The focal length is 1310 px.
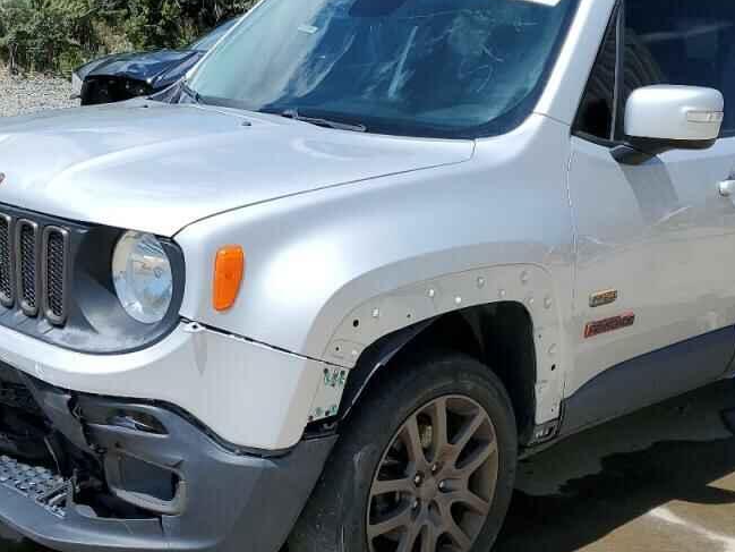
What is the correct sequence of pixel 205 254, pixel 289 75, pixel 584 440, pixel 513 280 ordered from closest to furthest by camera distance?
pixel 205 254 → pixel 513 280 → pixel 289 75 → pixel 584 440

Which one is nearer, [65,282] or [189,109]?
[65,282]

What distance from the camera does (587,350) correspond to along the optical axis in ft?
14.0

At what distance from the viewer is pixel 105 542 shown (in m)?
3.35

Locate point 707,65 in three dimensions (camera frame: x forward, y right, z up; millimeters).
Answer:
(4941, 1257, 777)

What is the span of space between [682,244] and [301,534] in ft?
6.00

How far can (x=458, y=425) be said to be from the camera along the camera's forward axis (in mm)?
3948

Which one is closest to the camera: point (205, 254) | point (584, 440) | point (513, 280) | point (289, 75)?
point (205, 254)

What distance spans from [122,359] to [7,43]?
1470 cm

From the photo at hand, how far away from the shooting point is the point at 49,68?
17.5 metres

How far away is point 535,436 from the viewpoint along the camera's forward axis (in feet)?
13.8

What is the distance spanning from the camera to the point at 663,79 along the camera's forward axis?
4.68 meters

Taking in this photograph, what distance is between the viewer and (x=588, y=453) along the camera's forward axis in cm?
571

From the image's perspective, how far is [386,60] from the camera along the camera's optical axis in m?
4.48

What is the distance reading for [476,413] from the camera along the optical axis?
394 centimetres

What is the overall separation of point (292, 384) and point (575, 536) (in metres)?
1.87

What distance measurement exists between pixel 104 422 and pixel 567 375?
160cm

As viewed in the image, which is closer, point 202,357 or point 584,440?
point 202,357

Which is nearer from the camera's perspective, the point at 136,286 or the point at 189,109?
the point at 136,286

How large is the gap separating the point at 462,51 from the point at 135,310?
1.60m

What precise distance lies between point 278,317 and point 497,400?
978 millimetres

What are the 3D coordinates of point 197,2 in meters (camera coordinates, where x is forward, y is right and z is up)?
(20.17, -2.60, 4.16)

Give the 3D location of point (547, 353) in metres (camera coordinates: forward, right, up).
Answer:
(4.10, 0.56, -0.24)
